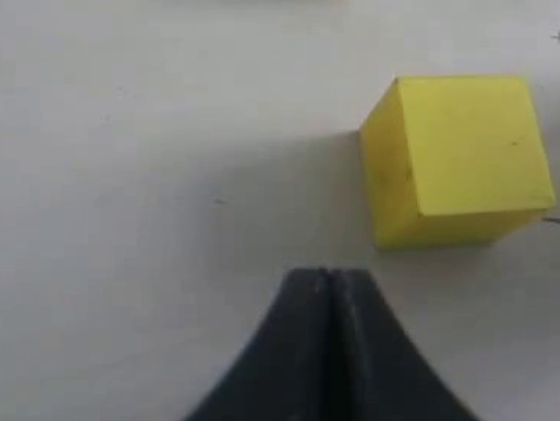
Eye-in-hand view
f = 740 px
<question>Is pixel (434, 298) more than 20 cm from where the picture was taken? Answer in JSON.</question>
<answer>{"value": true}</answer>
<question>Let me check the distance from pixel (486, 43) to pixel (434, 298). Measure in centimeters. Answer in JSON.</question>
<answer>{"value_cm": 14.1}</answer>
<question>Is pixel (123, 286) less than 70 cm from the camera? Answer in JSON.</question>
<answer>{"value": true}</answer>
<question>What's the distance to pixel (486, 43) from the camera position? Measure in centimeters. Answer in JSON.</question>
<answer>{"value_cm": 38.5}</answer>
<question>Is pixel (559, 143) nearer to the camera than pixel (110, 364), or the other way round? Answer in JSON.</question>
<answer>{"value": "pixel (110, 364)"}</answer>
